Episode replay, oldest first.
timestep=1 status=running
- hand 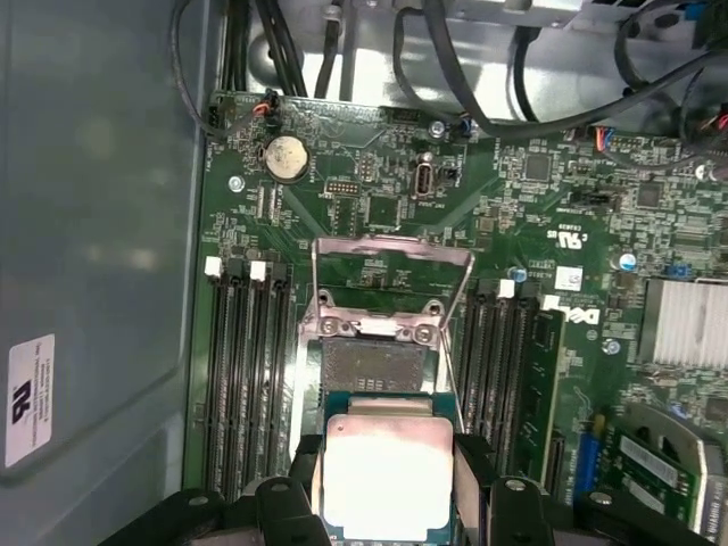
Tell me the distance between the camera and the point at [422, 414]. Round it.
Approx. 15 cm
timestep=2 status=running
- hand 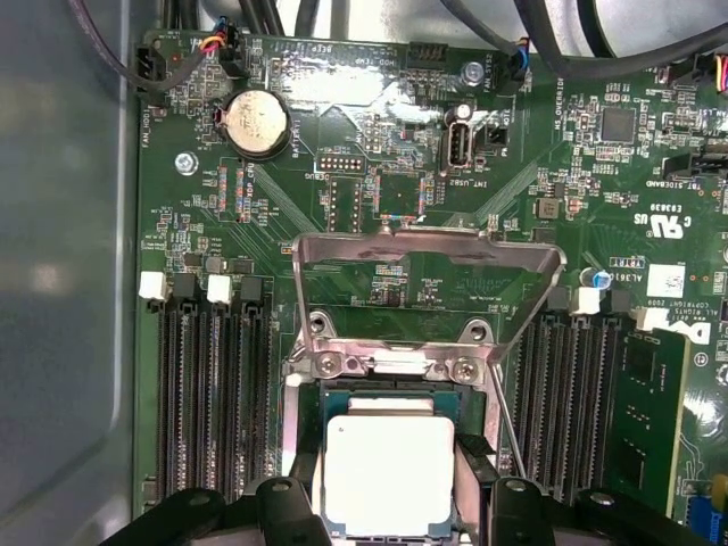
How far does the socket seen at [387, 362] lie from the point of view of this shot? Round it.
Approx. 15 cm
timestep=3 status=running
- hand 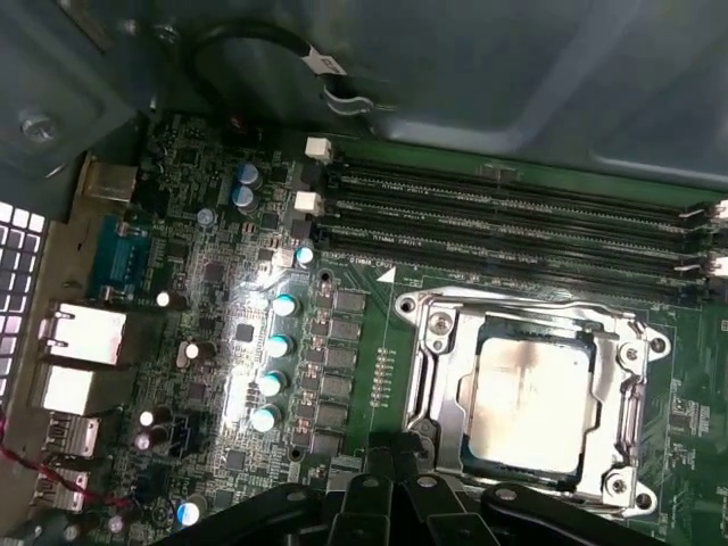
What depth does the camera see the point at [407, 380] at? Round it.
Approx. 17 cm
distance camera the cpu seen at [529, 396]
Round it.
Approx. 16 cm
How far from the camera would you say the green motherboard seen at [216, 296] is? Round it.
Approx. 17 cm
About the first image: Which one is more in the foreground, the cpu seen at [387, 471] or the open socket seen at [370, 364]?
The cpu
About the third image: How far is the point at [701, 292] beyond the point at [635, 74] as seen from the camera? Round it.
Approx. 4 cm
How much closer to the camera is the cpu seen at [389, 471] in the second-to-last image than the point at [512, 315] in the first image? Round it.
7 cm
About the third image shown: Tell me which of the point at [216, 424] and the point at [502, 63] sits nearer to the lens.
The point at [502, 63]
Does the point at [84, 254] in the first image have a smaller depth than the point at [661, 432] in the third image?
Yes
